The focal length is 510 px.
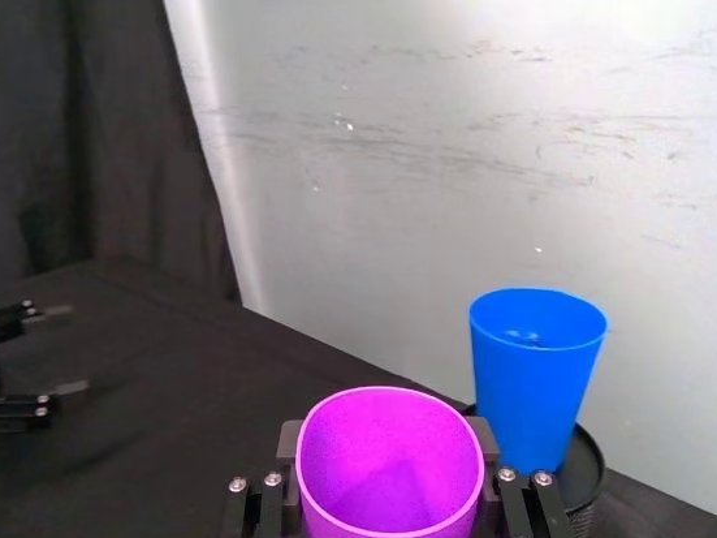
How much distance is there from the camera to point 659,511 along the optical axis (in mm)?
351

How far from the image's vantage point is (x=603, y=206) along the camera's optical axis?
2.021 ft

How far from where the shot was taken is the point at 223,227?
1004 mm

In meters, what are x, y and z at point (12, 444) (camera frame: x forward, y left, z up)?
(0.424, 0.295, -0.150)

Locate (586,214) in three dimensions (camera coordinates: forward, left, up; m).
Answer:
(0.631, -0.278, 0.067)

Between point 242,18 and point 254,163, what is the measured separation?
25.5 cm

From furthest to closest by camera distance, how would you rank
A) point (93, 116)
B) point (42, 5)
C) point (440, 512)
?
point (93, 116), point (42, 5), point (440, 512)

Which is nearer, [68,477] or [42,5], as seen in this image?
[68,477]

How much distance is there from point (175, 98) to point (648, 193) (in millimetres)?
742

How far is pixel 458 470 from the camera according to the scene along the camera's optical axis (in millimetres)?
154

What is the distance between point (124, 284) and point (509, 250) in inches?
21.54

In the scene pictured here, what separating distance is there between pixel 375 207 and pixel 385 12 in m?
0.287

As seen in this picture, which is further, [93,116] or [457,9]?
[93,116]

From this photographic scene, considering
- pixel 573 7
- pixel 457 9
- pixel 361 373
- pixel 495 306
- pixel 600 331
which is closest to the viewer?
pixel 600 331

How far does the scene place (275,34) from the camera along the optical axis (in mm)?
853

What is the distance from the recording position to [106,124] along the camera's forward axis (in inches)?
31.84

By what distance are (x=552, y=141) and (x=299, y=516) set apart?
1.951 feet

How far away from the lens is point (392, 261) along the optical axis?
856mm

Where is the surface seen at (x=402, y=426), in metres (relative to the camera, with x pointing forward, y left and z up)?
(0.163, -0.014, -0.050)

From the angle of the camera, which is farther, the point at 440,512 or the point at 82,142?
the point at 82,142

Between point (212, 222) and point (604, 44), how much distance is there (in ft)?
2.315

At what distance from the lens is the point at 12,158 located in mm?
723

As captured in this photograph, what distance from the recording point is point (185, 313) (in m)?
0.640
